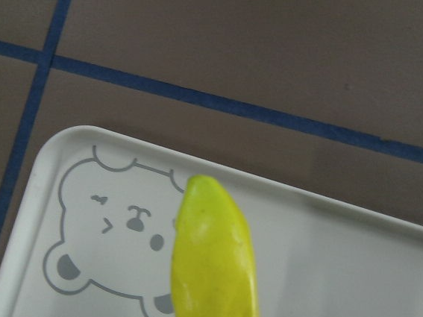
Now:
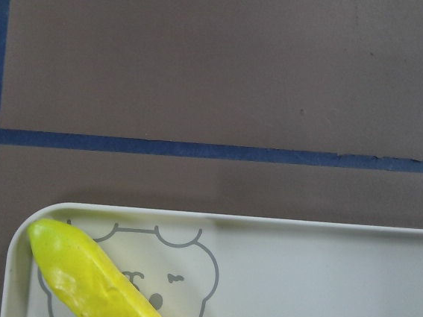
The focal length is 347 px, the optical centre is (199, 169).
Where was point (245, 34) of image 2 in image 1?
out of view
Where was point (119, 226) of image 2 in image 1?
[138, 162]
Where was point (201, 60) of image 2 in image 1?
[248, 19]
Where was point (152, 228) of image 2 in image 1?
[167, 170]
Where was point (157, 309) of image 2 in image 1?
[155, 248]
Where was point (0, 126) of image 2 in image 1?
[56, 53]
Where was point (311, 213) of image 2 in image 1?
[334, 192]
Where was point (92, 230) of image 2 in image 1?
[112, 159]
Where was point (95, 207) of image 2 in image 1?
[117, 137]
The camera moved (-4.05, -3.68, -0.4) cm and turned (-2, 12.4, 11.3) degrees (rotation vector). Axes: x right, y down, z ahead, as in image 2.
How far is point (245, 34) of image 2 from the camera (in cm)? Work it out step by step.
In image 1: out of view, so can't triangulate
Estimated depth ≈ 24.5 cm
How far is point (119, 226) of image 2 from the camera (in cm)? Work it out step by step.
In image 1: (138, 162)
Lens distortion: small
Without the rotation = (138, 162) rotated by (2, -12.4, -11.3) degrees = (55, 170)
Shift in x = 55 - 119 = -64 px
Pixels from centre = 55 - 199 = -144 px
Depth = (focal length * move right - pixels from centre * move ahead) / shift = (347 * (-4.05) - (-144) * (-0.4)) / (-64) = (-1405.35 - 57.6) / (-64) = -1462.95 / (-64) = 22.9 cm
